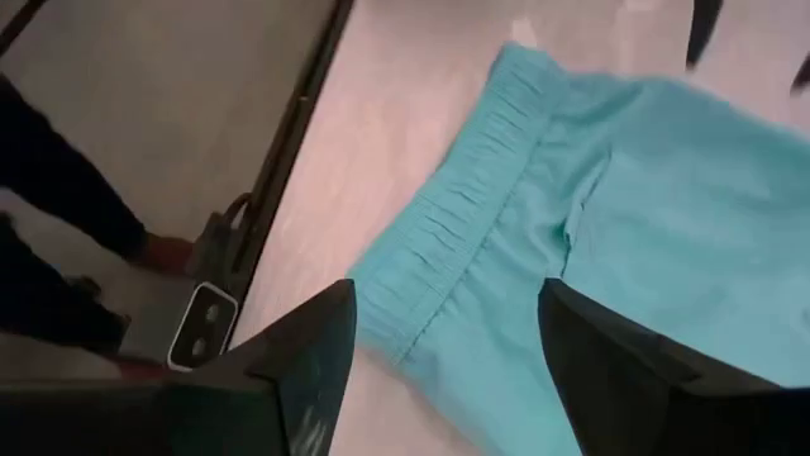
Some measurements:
(1) How far forward must the end effector still travel before its fingertips come level with the turquoise cloth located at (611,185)? I need it in millimeters.
Solution: 160
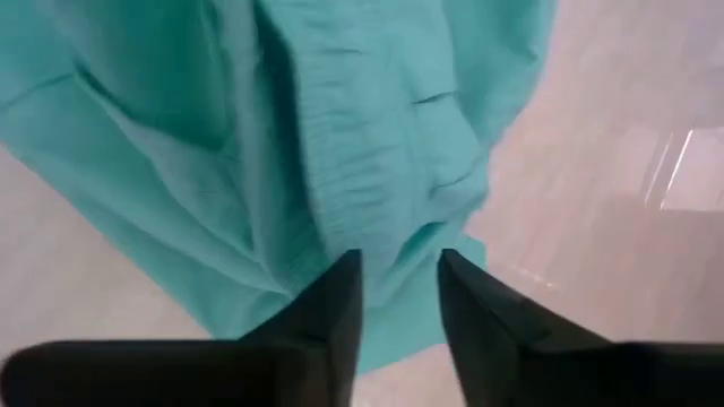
(2) How far forward must the end effector still travel before its fingertips come level with the turquoise cloth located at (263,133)? I need it in millimeters.
Solution: 33
